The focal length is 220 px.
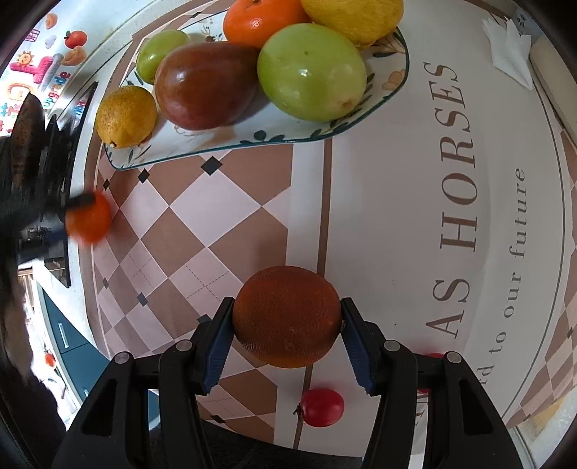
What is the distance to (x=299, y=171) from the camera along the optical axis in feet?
0.43

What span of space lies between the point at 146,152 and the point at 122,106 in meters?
0.05

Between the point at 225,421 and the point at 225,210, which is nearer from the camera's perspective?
the point at 225,210

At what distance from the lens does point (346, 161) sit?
12.4 cm

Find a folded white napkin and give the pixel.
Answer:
[510,47]

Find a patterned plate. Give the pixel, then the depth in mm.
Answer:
(252, 143), 108 mm

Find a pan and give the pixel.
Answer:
(27, 123)

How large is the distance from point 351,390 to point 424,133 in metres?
0.18

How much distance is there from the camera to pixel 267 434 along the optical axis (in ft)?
0.51

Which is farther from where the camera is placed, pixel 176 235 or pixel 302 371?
pixel 176 235

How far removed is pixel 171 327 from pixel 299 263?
134mm

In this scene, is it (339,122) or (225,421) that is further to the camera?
(225,421)

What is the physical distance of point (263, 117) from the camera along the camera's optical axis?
0.412 ft

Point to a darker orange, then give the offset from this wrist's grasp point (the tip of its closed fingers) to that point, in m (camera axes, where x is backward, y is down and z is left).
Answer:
(287, 318), offset (0.042, -0.007, 0.001)

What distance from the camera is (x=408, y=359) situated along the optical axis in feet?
0.20

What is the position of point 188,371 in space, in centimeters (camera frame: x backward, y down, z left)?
(-6.1, 4.3, 3.4)

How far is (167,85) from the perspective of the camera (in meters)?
0.08

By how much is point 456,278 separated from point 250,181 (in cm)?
14.8

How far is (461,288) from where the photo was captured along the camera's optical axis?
108mm

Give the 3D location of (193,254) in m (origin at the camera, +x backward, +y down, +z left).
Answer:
(-0.158, 0.007, 0.071)

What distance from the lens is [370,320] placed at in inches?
4.98

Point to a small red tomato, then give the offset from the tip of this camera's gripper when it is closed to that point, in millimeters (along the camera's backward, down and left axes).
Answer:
[322, 408], offset (12, 71, -22)
